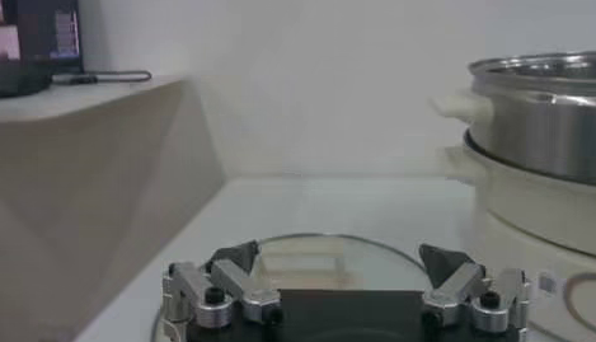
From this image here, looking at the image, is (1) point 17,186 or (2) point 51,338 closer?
(1) point 17,186

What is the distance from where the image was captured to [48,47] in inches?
29.50

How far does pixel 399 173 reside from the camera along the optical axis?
0.74m

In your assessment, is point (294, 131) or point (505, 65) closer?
point (505, 65)

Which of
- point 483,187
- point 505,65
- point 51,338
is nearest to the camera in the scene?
point 483,187

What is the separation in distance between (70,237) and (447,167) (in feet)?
2.73

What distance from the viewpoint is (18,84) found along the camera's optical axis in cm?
52.0

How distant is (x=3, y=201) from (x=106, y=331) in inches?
26.41

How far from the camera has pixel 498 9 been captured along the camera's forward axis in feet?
2.06

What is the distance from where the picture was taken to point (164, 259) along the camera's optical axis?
547 millimetres

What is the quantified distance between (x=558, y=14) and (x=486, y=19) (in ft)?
0.36

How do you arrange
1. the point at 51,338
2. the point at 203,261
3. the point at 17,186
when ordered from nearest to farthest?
the point at 203,261 → the point at 17,186 → the point at 51,338

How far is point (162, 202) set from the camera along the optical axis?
0.86 m

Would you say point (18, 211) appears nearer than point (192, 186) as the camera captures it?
No

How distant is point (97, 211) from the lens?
893mm

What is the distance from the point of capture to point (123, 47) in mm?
777

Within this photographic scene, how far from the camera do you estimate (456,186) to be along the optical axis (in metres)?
0.67

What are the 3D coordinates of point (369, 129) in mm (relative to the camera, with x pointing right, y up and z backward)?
(126, 74, -729)

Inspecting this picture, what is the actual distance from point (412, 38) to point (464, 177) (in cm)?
36.9

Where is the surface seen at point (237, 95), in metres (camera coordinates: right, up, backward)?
(-0.109, 0.136, -0.760)

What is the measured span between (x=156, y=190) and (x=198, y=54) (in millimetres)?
284

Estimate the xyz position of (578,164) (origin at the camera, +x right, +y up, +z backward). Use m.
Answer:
(0.202, 0.004, -0.286)

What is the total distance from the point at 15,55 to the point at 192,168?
0.37 metres
